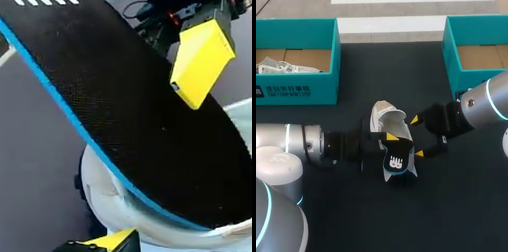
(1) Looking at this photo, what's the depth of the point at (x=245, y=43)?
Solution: 43.2 centimetres.
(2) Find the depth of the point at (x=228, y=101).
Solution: 29.4 centimetres.
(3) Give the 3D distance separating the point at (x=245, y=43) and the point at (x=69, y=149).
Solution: 43.0 centimetres.
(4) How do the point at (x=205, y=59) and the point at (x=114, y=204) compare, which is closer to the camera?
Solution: The point at (x=205, y=59).
